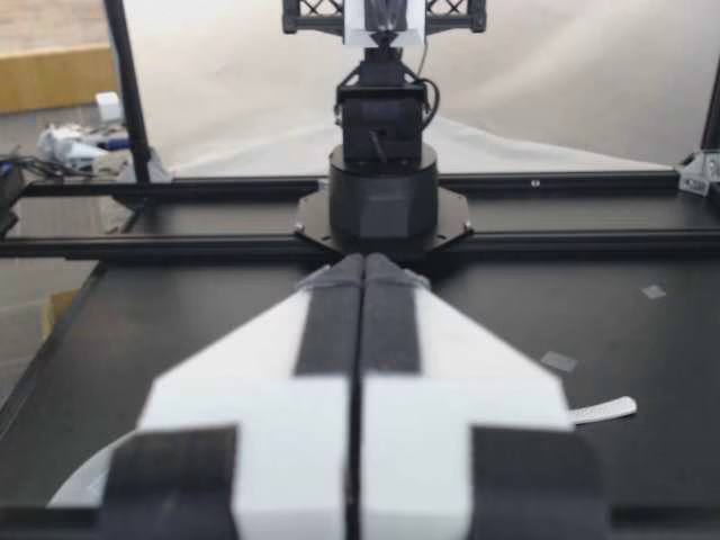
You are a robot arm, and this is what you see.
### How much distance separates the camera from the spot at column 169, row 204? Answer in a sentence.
The z-distance from the camera to the spot at column 169, row 204 is 925mm.

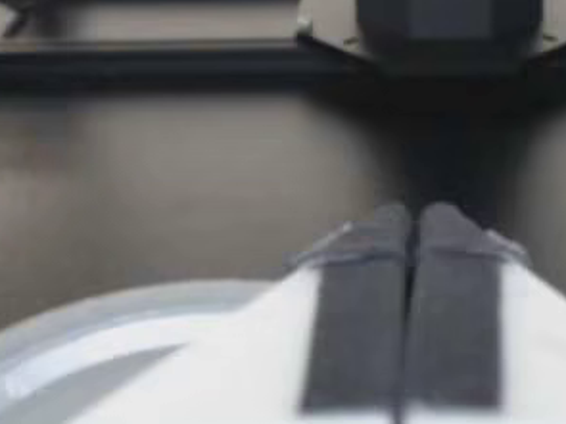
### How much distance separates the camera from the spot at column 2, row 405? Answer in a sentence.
The z-distance from the camera to the spot at column 2, row 405 is 505mm.

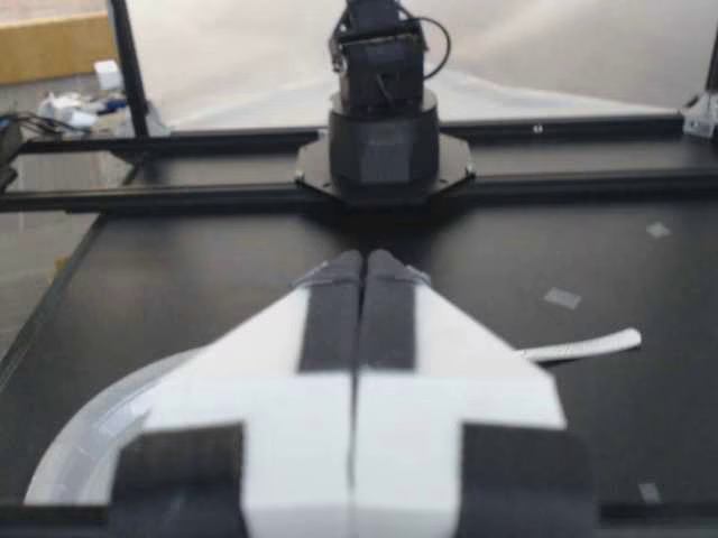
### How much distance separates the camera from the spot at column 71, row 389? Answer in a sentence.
The z-distance from the camera to the spot at column 71, row 389 is 538mm.

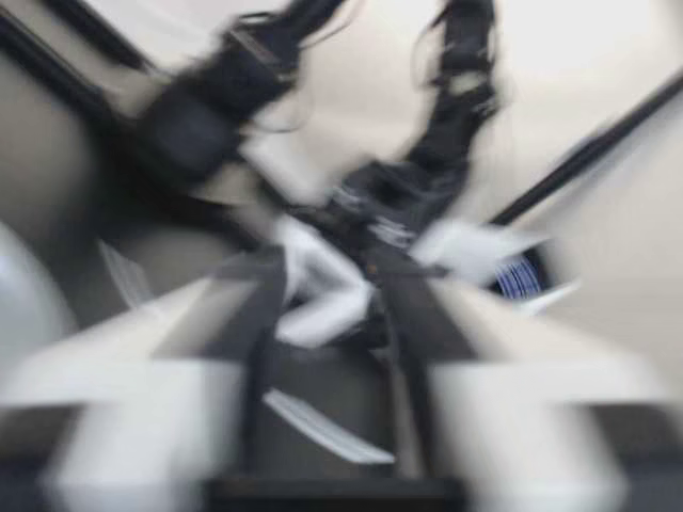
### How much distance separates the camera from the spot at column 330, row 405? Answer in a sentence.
The z-distance from the camera to the spot at column 330, row 405 is 730mm.

